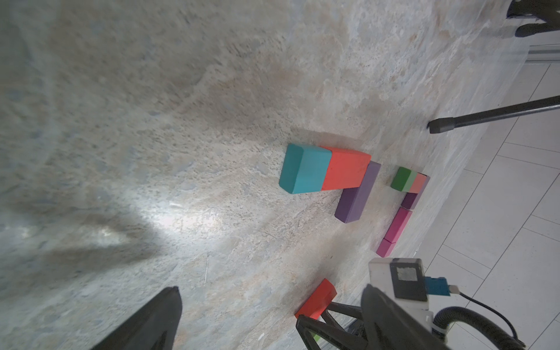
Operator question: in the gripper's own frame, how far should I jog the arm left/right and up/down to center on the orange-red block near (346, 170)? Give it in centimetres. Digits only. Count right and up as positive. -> 5.9, 2.7
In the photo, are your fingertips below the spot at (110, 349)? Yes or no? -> No
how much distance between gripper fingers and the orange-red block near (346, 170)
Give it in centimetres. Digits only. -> 10.4
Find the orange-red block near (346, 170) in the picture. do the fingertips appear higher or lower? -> Lower
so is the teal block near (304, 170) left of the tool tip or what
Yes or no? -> No
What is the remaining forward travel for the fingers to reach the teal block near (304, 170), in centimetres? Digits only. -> 5.4
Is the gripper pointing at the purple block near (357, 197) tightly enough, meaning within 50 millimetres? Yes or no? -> No
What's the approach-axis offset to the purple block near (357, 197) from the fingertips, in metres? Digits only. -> 0.100
